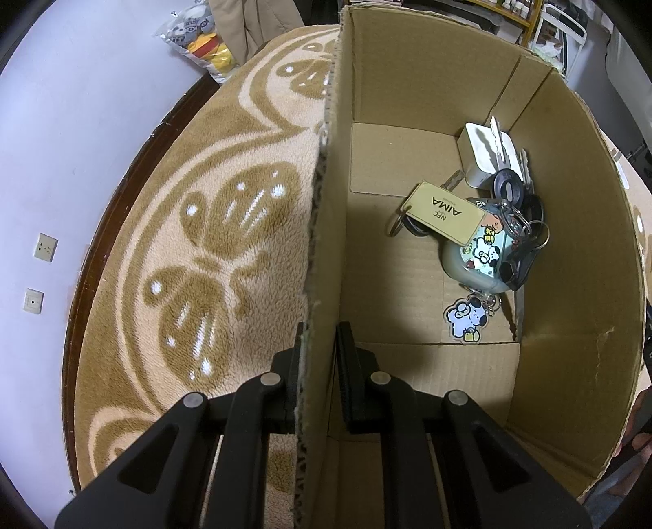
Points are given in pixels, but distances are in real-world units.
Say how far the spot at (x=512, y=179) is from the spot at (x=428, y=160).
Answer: 2.7 in
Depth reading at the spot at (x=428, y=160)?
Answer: 6.7 in
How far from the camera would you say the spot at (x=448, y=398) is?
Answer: 2.5 in
